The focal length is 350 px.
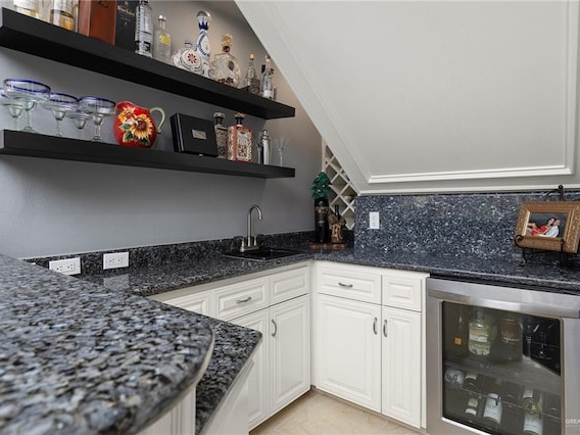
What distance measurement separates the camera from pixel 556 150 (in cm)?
169

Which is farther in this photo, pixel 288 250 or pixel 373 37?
pixel 288 250

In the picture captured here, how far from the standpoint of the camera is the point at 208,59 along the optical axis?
205 centimetres

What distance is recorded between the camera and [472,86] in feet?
5.28

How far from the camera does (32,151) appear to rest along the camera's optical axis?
137 centimetres

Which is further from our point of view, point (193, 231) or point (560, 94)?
point (193, 231)

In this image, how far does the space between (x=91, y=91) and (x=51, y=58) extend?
7.8 inches

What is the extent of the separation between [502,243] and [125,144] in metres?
2.09

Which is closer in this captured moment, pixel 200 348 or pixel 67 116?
pixel 200 348

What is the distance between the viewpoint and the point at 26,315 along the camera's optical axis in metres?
0.48

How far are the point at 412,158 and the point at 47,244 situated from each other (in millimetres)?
1951

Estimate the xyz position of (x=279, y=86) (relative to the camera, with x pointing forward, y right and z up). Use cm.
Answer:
(278, -8, 104)

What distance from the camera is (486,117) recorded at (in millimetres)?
1703

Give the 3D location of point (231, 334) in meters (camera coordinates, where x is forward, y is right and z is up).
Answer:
(0.70, -0.12, -0.23)

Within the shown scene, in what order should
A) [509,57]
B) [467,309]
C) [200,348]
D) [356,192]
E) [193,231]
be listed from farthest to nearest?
[356,192], [193,231], [467,309], [509,57], [200,348]

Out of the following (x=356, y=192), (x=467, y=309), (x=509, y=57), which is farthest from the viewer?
(x=356, y=192)

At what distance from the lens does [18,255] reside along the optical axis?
4.97 feet

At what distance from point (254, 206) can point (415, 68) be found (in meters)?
1.30

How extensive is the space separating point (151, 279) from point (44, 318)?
1.14m

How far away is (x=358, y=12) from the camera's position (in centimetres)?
152

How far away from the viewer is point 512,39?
1400mm

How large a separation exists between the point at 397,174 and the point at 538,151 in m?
0.77

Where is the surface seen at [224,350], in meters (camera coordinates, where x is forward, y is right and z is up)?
(0.62, -0.12, -0.24)
